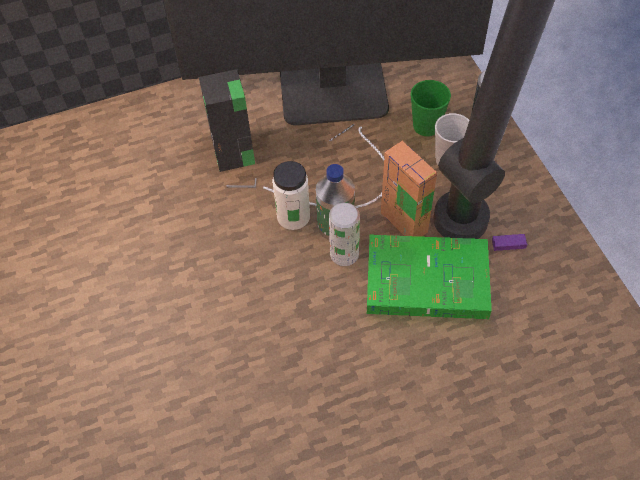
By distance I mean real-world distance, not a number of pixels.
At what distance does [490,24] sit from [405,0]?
130.5 centimetres

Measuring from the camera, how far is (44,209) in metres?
1.57

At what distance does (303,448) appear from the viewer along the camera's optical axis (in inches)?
51.22

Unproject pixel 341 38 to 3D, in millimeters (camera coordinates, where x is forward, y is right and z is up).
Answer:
(1584, 42, 395)

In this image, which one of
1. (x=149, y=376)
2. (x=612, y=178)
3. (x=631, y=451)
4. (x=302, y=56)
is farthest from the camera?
(x=612, y=178)

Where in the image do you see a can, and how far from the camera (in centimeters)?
(344, 234), 138.9 centimeters

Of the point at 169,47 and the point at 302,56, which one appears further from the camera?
the point at 169,47

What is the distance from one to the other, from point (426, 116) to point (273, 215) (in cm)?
35.7

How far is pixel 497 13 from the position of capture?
275.3 cm

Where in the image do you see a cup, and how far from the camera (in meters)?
(428, 99), 1.635 meters

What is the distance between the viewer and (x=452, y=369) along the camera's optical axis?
4.488 ft

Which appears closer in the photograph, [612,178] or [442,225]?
[442,225]

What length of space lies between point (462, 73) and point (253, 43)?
0.47 m

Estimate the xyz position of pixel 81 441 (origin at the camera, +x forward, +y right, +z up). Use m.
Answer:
(1.317, -0.389, -0.329)

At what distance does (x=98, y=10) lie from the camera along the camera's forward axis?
179.1cm

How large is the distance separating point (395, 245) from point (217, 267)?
0.33 metres

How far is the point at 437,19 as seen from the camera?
1565mm

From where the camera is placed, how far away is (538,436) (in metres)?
1.30

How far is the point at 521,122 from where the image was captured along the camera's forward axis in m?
2.49
